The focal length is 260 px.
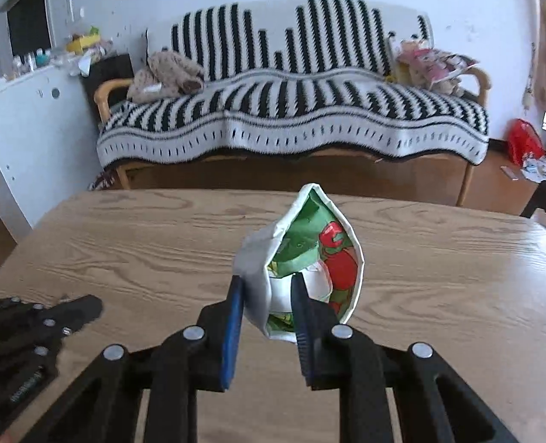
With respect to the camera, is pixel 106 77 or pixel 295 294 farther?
pixel 106 77

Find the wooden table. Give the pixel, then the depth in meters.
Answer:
[459,282], 0.276 meters

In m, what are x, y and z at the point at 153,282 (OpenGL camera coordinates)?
(-0.161, -0.082, -0.323)

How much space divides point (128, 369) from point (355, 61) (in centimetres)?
142.2

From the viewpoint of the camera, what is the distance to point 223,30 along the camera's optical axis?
1.101m

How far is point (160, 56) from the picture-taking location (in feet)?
3.562

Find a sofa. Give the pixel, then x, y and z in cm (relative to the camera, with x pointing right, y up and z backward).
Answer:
[292, 118], at (6.5, 34.3, -83.1)

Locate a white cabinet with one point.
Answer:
[22, 132]

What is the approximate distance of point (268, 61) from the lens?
3.766 feet

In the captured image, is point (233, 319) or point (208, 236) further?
point (208, 236)

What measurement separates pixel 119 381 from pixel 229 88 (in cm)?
111.0

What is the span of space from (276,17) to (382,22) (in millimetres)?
564

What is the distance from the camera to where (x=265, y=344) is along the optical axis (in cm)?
25.2

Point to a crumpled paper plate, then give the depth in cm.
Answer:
(309, 256), 14.2 cm

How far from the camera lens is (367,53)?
1080 mm

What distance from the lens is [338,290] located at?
0.141 metres

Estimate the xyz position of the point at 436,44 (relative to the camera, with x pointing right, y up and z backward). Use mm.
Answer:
(999, 1070, -1088)

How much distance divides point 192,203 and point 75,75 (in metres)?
1.485

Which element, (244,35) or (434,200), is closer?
(244,35)

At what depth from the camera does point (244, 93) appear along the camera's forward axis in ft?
2.979

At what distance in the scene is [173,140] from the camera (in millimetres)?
896
